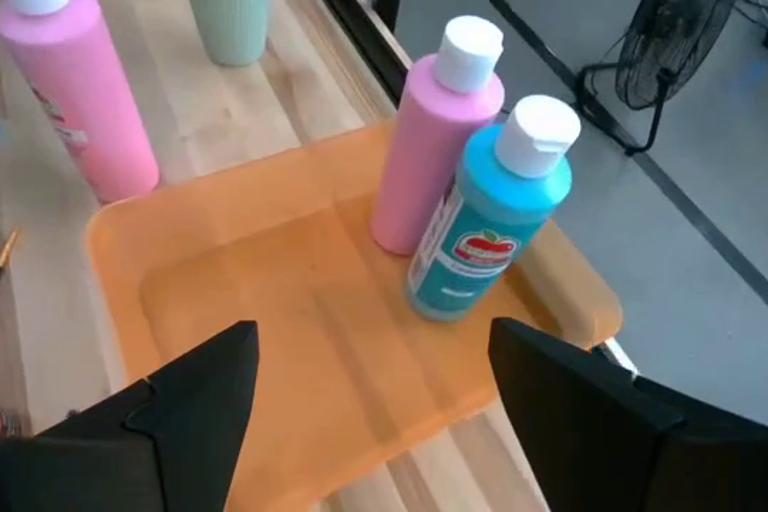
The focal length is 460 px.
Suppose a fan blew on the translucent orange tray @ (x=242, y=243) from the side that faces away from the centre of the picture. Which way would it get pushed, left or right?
right

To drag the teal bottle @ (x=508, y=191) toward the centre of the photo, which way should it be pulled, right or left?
left

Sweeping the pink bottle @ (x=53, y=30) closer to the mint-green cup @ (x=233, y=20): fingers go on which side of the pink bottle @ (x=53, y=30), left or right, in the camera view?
left

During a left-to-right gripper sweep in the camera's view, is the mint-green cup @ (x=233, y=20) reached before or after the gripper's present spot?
before

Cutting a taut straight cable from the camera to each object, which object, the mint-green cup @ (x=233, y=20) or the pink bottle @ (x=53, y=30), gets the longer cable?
the mint-green cup

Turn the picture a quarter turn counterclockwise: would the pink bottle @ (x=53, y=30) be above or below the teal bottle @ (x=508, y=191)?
below

